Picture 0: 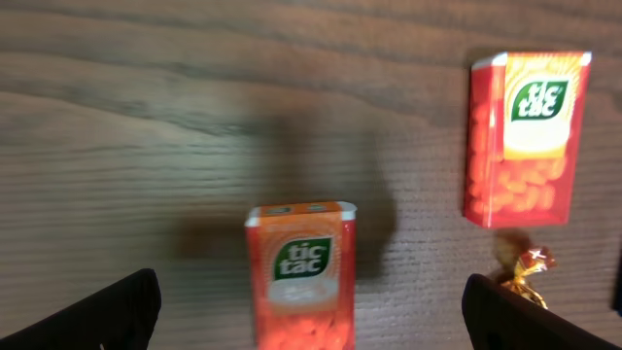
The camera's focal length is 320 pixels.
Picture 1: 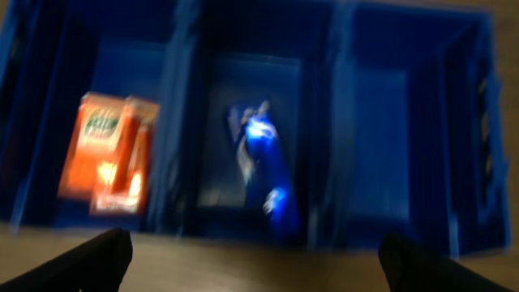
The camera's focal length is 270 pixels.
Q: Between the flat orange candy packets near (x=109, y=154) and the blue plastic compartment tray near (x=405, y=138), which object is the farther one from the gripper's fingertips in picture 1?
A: the blue plastic compartment tray
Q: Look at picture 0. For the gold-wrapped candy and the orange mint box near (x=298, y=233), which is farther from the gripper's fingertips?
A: the gold-wrapped candy
